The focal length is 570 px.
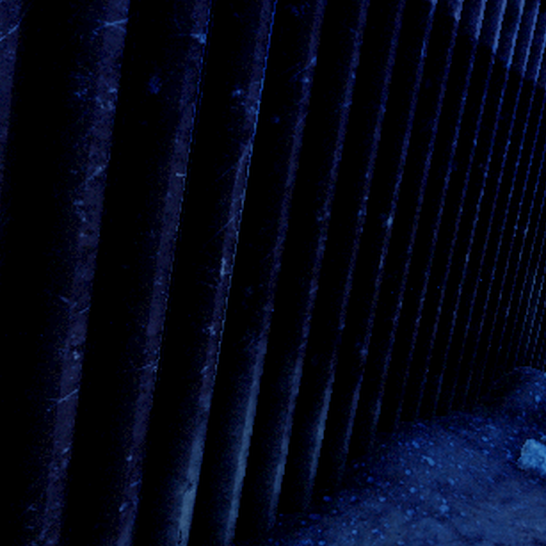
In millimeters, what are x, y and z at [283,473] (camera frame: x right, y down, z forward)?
(139, 1745, 5101)

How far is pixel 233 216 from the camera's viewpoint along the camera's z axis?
3.89m

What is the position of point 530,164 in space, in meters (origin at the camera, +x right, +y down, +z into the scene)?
(3.75, -1.57, 7.69)

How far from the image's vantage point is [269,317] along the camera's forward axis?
4.42 m

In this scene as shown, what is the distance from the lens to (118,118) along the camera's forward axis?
3.19 m

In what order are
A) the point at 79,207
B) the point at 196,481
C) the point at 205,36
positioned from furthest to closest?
the point at 196,481, the point at 205,36, the point at 79,207

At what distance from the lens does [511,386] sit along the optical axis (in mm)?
8788

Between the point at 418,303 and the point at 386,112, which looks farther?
the point at 418,303

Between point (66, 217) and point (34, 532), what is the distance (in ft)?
5.87

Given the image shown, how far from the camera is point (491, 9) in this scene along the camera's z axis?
588 cm

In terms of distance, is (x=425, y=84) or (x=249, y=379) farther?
(x=425, y=84)

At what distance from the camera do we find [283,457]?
5039mm

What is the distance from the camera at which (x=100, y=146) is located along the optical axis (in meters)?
3.10

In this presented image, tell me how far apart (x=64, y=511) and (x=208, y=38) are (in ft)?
9.60

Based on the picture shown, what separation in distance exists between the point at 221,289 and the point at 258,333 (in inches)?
23.2

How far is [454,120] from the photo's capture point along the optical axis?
19.0 ft

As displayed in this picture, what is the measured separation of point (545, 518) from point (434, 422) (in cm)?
187

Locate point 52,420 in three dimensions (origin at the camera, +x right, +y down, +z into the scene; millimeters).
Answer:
(-1159, 793, 3367)

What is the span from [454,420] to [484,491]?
1516mm

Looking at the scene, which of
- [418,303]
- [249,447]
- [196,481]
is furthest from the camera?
[418,303]

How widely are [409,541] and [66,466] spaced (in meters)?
3.22

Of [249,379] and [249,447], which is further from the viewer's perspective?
[249,447]

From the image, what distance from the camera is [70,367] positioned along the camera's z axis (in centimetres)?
334
